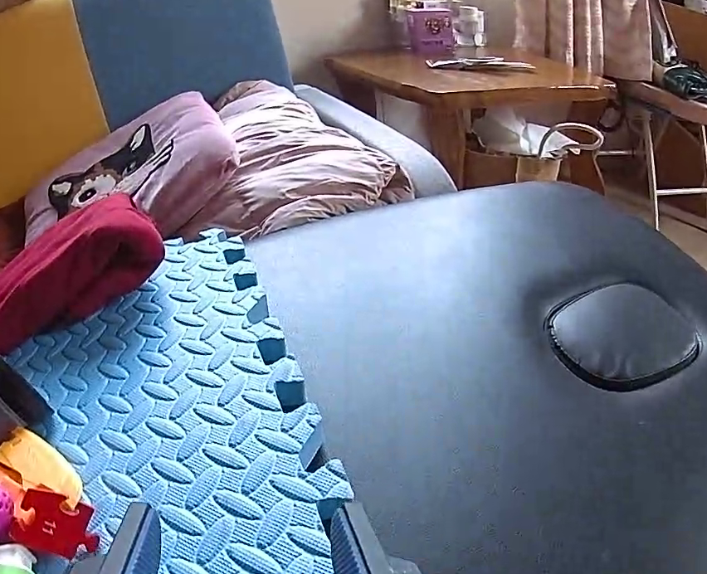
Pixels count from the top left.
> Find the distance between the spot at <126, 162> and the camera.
28.4 inches
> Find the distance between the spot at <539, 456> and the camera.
11.5 inches
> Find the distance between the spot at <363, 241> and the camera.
19.3 inches
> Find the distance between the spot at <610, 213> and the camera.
21.7 inches
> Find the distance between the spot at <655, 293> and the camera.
17.0 inches
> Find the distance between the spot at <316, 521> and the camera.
9.3 inches
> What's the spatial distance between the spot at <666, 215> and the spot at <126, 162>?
70.0 inches
